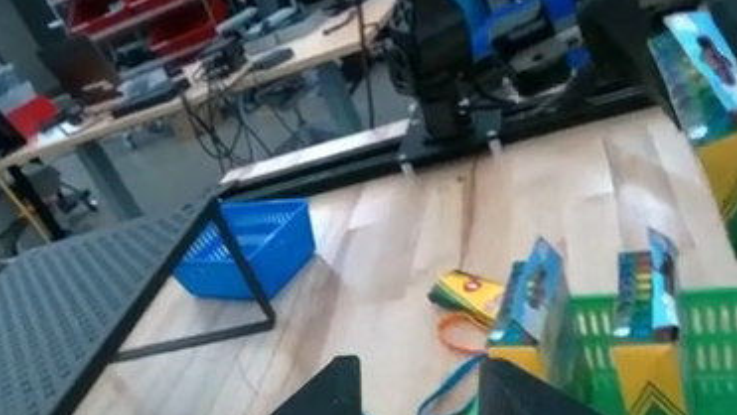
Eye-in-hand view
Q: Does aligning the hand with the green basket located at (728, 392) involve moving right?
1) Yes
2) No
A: 1)
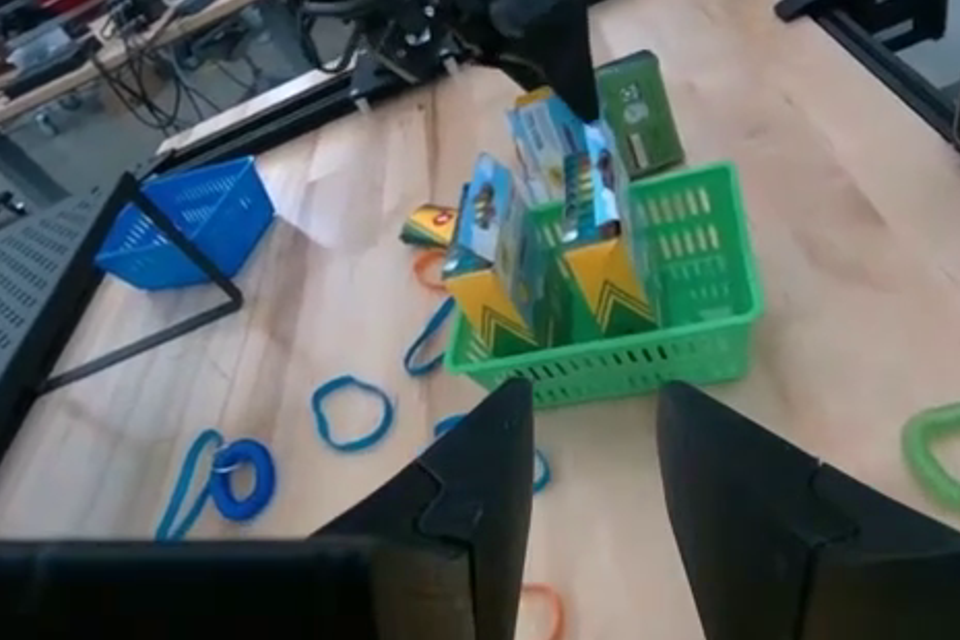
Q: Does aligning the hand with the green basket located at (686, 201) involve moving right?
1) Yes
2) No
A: 1)
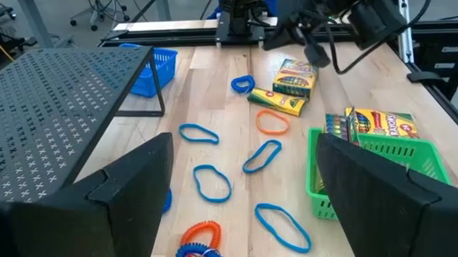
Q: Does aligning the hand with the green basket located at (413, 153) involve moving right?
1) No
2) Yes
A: 2)
